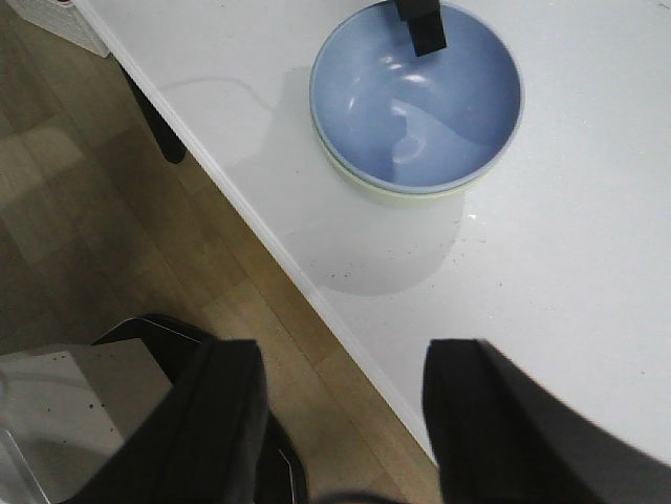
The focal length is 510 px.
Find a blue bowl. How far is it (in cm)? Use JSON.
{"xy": [413, 125], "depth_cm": 38.5}
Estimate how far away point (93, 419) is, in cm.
64.4
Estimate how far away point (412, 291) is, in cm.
36.2
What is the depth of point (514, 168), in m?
0.396
